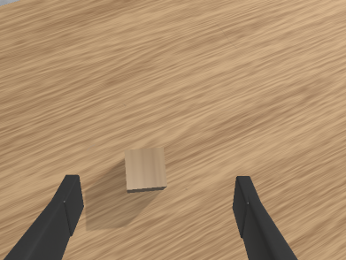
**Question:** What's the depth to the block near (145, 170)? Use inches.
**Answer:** 8.5

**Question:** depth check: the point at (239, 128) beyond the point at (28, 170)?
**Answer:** Yes

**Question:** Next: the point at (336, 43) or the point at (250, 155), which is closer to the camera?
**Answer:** point at (250, 155)

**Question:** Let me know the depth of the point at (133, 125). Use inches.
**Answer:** 10.0

